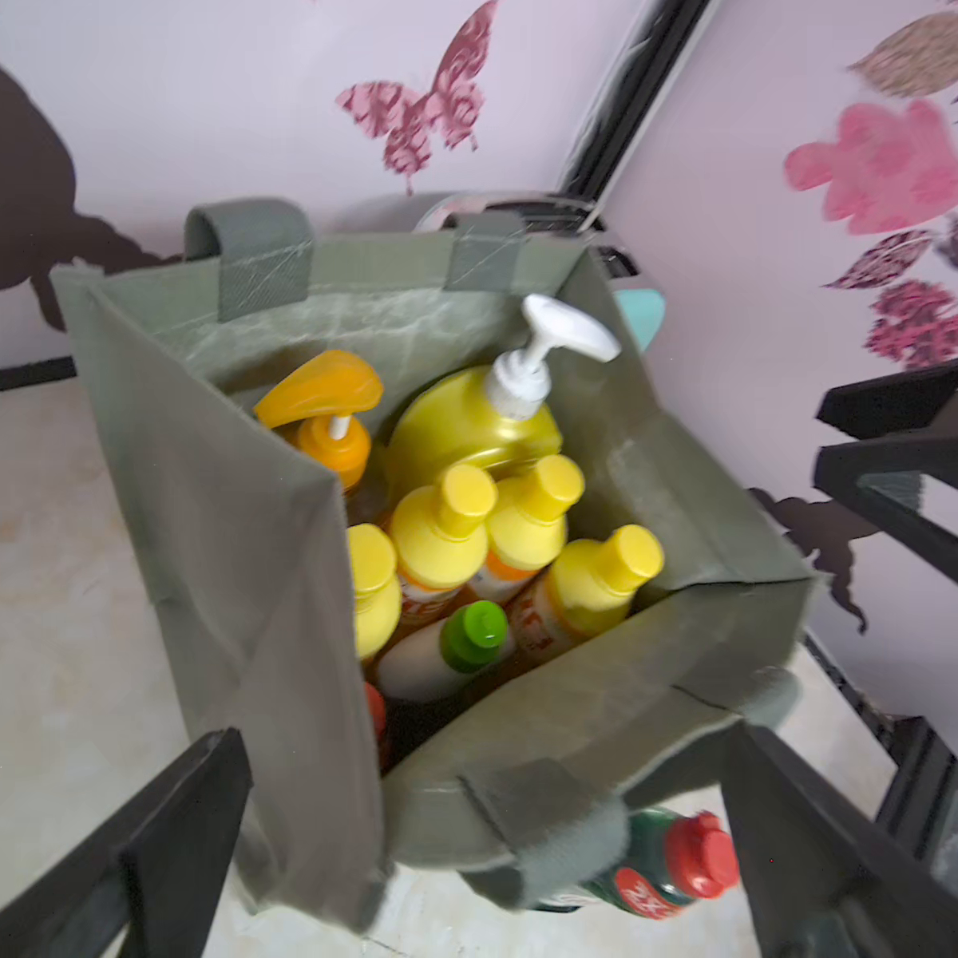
If the yellow pump bottle at (334, 387) and the white pump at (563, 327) traded places, would the white pump end up to the right or left of the yellow pump bottle at (334, 387)?
(A) left
(B) right
-> A
If the robot exchanged the positions of the yellow pump bottle at (334, 387) and the white pump, would the white pump appear on the left or right of the yellow pump bottle at (334, 387)?
(A) left
(B) right
-> A
